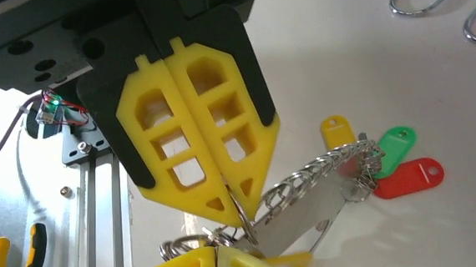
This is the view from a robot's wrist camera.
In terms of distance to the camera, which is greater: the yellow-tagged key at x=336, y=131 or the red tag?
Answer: the yellow-tagged key
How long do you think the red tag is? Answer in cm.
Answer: roughly 4.5 cm
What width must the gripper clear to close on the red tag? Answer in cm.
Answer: roughly 2.2 cm
